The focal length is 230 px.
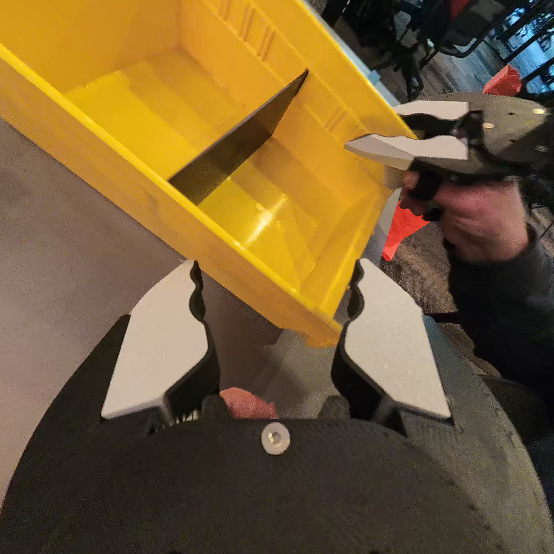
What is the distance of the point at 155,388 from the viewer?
0.062m

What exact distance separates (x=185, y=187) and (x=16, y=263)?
121mm

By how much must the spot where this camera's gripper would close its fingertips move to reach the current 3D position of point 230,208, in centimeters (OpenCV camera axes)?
(-4.6, -5.7, 8.6)

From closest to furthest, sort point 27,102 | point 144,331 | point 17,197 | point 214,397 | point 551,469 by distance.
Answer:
point 214,397 < point 144,331 < point 27,102 < point 17,197 < point 551,469

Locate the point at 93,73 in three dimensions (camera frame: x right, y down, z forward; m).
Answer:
(-0.155, -0.171, 0.196)

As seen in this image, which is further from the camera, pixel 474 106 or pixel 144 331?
pixel 474 106

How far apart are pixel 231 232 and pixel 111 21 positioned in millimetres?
184

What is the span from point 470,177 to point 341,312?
0.165 metres

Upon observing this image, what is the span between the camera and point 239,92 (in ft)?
0.843

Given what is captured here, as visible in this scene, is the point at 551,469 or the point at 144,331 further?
the point at 551,469

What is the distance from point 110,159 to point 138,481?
133mm

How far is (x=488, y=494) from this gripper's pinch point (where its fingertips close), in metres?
0.118

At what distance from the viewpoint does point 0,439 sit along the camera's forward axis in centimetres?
13.2

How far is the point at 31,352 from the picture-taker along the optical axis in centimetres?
14.7

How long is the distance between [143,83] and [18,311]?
0.222m

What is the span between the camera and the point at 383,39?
1.905 metres

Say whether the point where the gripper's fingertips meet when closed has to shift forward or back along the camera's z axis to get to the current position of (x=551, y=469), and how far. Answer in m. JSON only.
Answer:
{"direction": "forward", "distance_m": 0.063}

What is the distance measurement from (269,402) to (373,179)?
255mm

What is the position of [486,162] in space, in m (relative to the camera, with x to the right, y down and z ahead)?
(0.171, -0.093, 0.190)

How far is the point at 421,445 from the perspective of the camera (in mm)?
51

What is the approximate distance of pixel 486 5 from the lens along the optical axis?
1425mm

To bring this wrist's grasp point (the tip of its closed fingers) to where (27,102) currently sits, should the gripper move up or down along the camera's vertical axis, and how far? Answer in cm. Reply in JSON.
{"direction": "up", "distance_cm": 7.5}

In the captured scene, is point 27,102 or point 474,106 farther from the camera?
point 474,106

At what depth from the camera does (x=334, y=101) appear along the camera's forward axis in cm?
22.5

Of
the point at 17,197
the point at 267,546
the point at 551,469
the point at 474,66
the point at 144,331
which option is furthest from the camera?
the point at 474,66

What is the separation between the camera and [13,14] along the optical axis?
0.136 meters

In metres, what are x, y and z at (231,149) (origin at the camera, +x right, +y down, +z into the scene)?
(-0.037, -0.103, 0.187)
